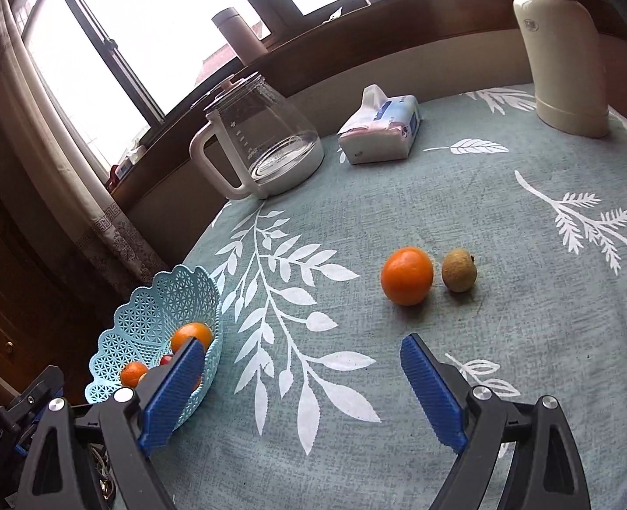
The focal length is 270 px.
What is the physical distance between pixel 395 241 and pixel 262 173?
278 mm

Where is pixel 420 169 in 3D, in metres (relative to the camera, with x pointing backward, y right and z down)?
(-0.281, 0.123, -0.098)

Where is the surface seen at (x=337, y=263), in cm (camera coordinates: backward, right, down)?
(-25.1, 2.2, 0.8)

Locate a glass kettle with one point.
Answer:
(261, 139)

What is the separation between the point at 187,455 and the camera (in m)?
0.166

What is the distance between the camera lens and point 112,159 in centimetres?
86.8

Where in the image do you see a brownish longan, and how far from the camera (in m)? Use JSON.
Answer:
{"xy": [459, 269], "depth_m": 0.159}

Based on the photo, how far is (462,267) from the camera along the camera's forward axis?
158 mm

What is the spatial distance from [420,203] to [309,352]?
0.172 m

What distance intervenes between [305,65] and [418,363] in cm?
58.1

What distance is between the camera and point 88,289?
107.1 centimetres

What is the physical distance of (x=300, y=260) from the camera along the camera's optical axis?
11.02 inches

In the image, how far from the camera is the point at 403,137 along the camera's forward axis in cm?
30.2

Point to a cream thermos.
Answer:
(561, 54)

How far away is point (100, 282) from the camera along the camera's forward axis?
1059mm

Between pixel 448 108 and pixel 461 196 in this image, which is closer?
pixel 461 196

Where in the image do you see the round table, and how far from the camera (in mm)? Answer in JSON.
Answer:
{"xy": [349, 457], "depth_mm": 129}

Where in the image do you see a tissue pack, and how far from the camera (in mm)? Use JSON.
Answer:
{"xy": [382, 132], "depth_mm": 308}

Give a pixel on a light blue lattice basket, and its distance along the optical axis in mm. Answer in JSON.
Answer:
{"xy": [143, 321], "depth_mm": 296}

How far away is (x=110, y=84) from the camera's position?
0.624 m

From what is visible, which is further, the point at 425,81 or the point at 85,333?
the point at 85,333

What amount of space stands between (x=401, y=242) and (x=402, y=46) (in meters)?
0.447
